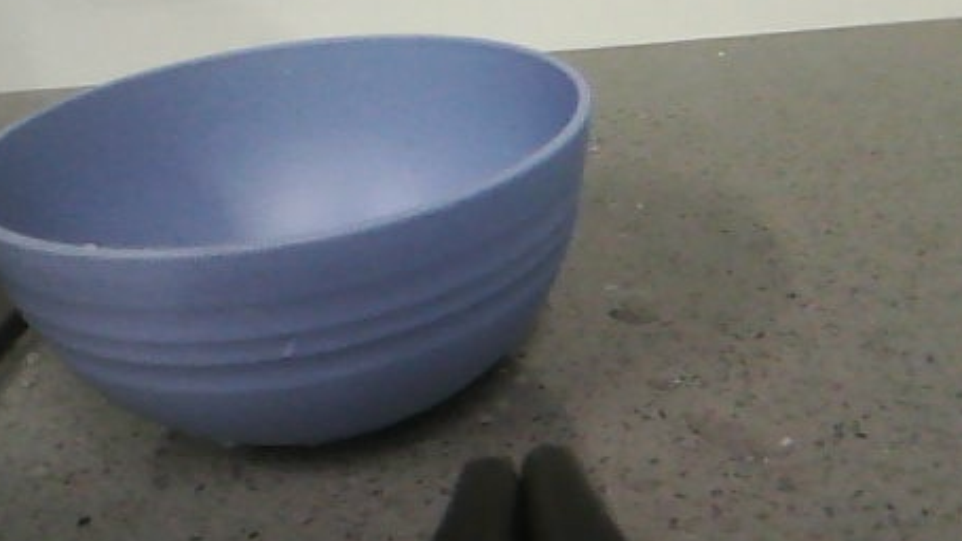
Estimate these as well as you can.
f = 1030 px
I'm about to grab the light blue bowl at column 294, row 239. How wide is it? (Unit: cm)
12.0 cm

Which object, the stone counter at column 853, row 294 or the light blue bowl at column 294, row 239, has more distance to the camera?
The stone counter

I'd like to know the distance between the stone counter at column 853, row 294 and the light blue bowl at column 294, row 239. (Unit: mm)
174 mm

